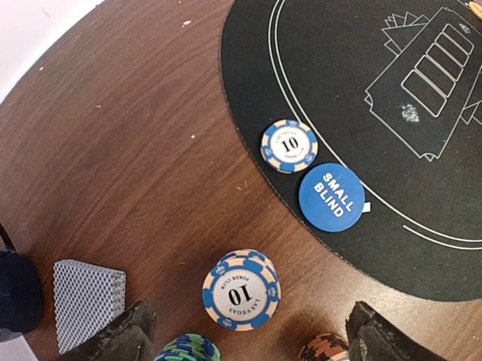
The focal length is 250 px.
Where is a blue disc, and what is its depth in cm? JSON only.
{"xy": [332, 192], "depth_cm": 17.1}
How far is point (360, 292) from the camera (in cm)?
15.9
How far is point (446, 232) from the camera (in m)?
0.160
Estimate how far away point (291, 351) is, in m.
0.153
